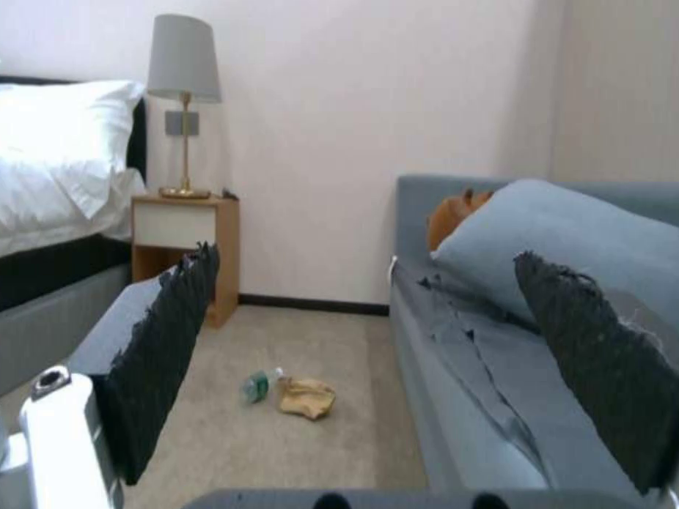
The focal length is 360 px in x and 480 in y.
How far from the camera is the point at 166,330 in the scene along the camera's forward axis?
8.3cm

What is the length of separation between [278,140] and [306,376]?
0.991m

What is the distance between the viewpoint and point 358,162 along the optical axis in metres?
1.863

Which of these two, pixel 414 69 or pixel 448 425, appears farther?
pixel 414 69

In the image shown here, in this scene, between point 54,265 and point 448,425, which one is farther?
point 54,265

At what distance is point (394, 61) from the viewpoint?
1797 mm

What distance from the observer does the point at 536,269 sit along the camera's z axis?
0.365 ft

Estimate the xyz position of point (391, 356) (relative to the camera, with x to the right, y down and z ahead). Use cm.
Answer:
(21.8, 32.2, 150.2)

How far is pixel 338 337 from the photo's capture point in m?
1.649

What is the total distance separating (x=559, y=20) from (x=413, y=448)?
1689 mm

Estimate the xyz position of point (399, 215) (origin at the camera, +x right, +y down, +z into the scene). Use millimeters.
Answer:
(291, -142, 1740)

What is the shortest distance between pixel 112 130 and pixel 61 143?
35.6cm

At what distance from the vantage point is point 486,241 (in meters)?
0.850

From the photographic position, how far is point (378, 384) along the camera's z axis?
50.65 inches

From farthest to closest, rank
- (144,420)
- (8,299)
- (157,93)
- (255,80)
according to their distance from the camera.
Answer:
(255,80) → (157,93) → (8,299) → (144,420)

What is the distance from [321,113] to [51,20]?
4.702 feet

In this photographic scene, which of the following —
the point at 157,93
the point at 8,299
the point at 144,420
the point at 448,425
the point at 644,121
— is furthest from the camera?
the point at 157,93

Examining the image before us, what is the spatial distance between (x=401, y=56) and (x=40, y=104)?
1703mm

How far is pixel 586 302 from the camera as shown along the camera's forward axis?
0.090 meters

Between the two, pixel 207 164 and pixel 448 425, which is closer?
pixel 448 425

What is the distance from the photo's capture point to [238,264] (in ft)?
6.239

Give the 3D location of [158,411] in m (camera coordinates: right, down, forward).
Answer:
(-0.041, 0.027, 0.080)

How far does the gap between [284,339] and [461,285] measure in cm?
82.0
